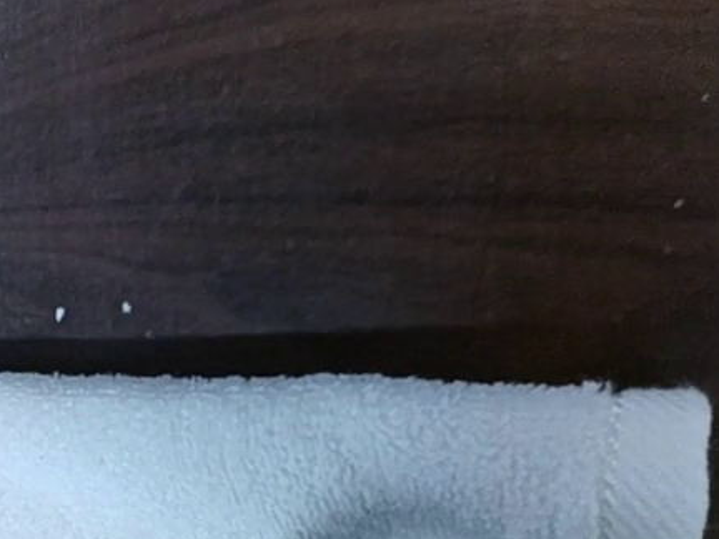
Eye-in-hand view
Measured in 3D, the distance from pixel [265, 423] to pixel [340, 469] is 0.6in.
In camera coordinates, pixel [107, 464] has a depth of 4.4in.
Pixel [358, 476] sits 3.6in from the camera.
